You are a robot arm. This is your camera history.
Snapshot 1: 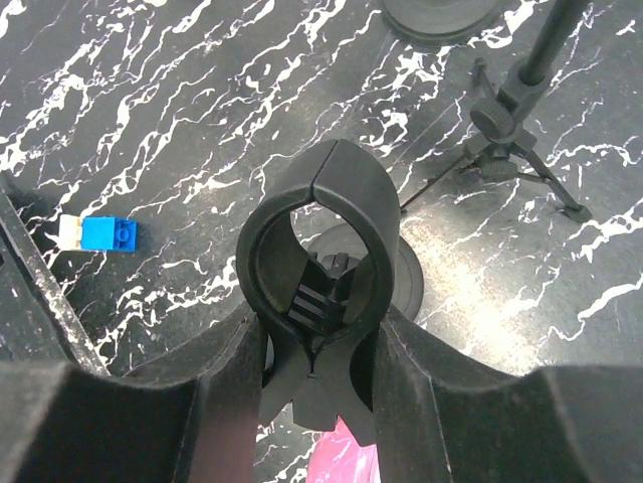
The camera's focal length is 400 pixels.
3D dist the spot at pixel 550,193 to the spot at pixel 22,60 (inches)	23.5
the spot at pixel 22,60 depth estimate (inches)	18.5
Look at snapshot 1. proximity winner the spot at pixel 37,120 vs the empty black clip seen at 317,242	empty black clip seen at 317,242
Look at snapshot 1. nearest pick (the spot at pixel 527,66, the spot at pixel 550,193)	spot at pixel 527,66
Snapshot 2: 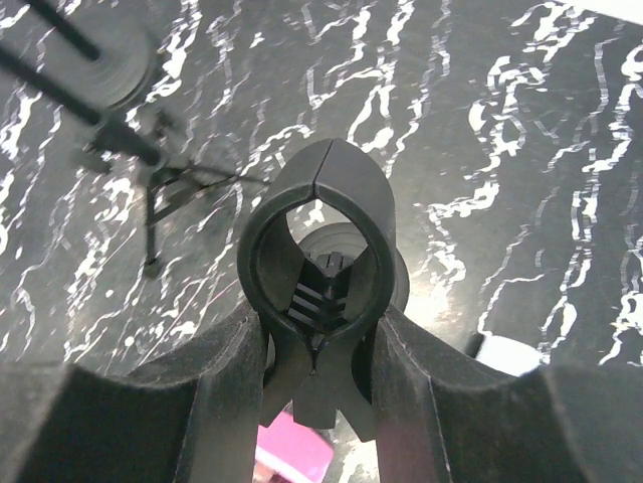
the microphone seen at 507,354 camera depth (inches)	11.7
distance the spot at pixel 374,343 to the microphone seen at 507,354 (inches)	9.0
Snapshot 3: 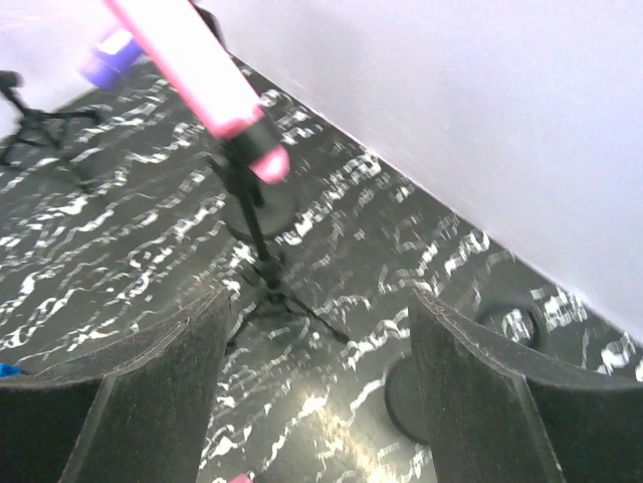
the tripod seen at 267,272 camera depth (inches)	15.5
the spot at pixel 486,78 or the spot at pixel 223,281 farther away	spot at pixel 223,281
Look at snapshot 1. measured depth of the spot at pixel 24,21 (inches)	18.6
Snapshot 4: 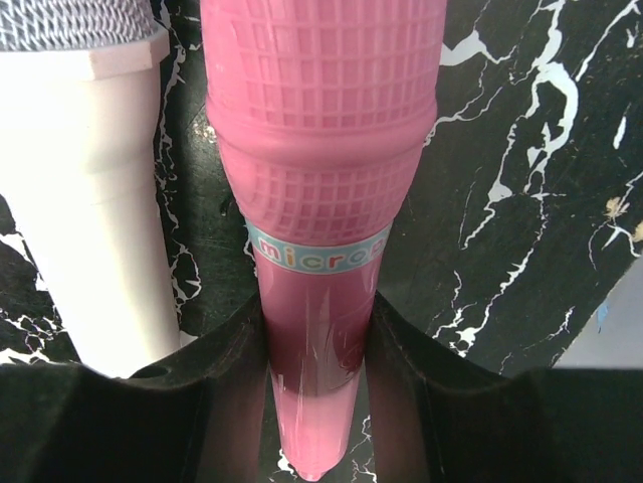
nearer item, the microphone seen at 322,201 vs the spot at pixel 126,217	microphone seen at 322,201
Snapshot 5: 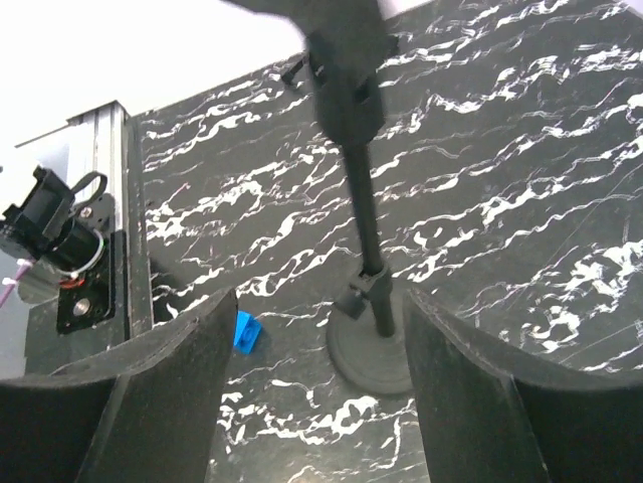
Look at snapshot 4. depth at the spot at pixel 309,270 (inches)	3.5
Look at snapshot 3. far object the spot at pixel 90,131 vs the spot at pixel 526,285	spot at pixel 90,131
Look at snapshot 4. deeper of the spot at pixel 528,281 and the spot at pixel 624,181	spot at pixel 528,281
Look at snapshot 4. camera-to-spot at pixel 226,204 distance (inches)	5.3
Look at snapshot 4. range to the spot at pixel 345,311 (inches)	4.0
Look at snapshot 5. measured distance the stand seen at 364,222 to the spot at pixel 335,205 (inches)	10.1
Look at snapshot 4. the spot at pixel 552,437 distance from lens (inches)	1.3
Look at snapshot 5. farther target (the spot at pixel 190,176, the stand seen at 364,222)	spot at pixel 190,176
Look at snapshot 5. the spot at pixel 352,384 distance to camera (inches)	14.0
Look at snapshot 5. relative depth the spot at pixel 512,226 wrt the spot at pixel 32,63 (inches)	-7.4
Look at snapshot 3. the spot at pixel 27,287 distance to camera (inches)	21.9
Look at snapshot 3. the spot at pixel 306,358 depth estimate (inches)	19.6
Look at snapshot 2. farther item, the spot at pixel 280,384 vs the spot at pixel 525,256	spot at pixel 525,256
